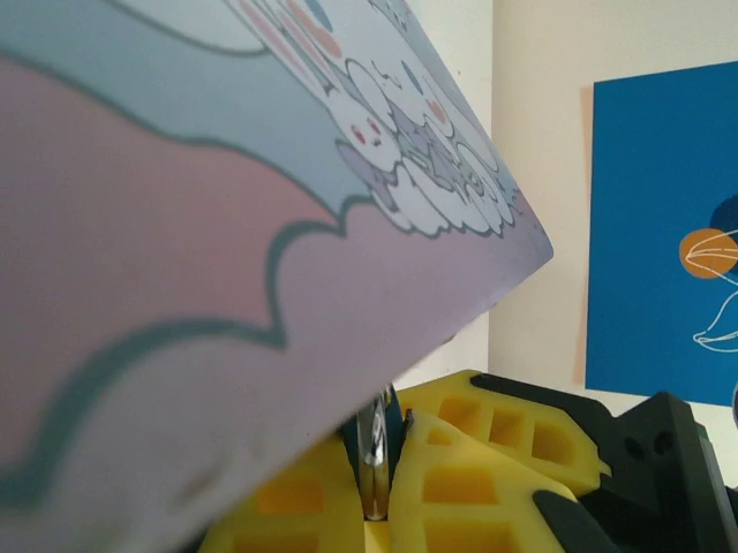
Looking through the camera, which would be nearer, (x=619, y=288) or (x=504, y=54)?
(x=619, y=288)

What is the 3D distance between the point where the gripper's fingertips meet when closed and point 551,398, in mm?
57

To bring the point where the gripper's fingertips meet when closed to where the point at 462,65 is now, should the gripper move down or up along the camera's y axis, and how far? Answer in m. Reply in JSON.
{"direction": "up", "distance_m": 0.268}

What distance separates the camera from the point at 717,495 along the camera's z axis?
4.56 inches

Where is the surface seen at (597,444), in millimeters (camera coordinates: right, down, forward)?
(61, 45, 119)

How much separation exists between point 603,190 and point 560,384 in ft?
0.903

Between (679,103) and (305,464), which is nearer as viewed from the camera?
(305,464)

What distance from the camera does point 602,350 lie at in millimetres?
618

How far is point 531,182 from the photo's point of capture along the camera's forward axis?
0.646 metres

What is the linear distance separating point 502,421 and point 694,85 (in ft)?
2.082

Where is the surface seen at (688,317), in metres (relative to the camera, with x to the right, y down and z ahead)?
(0.406, 0.053, 0.571)

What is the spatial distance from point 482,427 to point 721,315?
1.957 feet

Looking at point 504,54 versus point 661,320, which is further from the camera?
point 504,54

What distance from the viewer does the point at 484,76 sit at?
1.909ft

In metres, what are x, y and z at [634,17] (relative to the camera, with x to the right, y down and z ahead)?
(0.344, -0.335, 0.583)

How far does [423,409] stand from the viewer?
118mm

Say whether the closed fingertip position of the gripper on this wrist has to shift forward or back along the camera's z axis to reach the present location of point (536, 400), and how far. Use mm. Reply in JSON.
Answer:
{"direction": "forward", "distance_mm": 30}

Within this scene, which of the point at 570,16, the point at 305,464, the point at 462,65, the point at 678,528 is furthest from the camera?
the point at 570,16

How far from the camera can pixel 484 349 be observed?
0.619m

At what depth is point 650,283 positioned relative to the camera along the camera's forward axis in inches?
23.15

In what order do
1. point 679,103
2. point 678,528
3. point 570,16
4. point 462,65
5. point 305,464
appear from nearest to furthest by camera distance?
point 305,464 → point 678,528 → point 462,65 → point 679,103 → point 570,16

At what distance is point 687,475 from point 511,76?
0.644 meters

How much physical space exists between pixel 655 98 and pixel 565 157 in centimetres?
12.5

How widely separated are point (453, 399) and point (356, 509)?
0.217 ft

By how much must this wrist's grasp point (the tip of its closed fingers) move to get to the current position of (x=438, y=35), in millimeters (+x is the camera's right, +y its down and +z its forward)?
(63, -262, 331)

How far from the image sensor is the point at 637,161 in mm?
589

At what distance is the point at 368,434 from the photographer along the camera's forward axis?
7.9 cm
